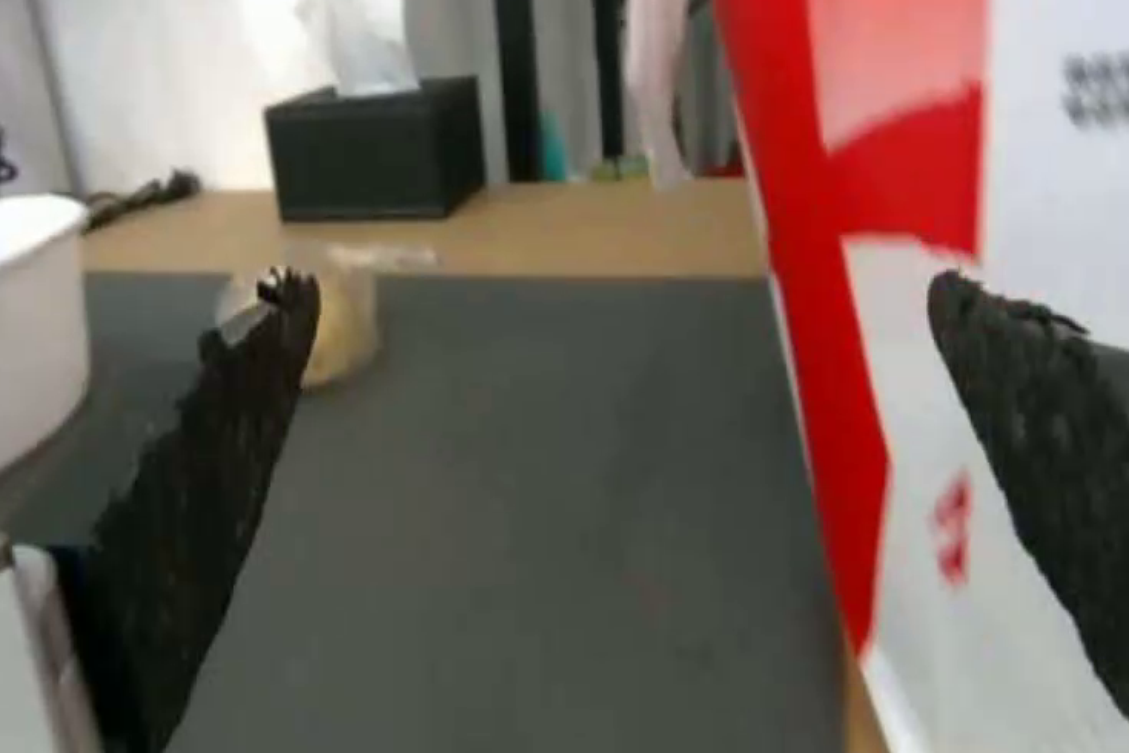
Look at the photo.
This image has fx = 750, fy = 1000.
Q: Estimate the distance between the camera and the black tissue box. (in cm) Return JSON.
A: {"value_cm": 77.1}
Q: how long is the black tissue box actually, not in the image
(in cm) Return JSON.
A: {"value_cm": 22.8}
